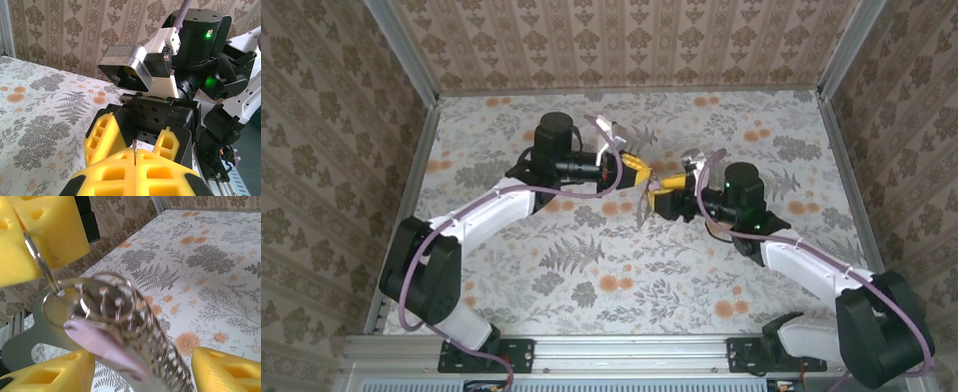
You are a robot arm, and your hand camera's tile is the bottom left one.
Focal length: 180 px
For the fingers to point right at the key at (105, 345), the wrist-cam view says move up.
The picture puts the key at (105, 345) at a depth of 8 cm.
